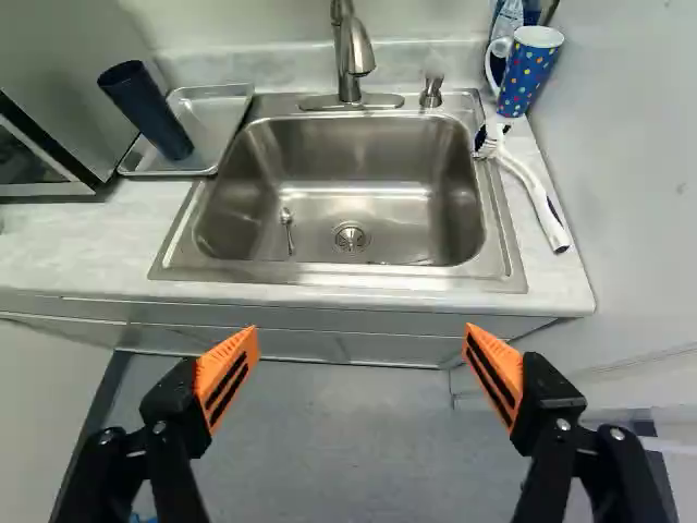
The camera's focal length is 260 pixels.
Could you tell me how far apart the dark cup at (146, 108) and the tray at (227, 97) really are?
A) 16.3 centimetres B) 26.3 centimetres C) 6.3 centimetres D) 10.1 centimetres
B
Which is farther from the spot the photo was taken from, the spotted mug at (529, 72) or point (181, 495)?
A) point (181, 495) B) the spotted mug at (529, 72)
B
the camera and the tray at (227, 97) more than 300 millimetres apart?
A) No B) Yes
B
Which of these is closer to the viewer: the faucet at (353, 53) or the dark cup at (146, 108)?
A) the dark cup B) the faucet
B
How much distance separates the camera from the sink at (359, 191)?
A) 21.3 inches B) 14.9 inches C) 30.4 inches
C
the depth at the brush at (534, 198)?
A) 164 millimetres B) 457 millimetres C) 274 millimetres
B
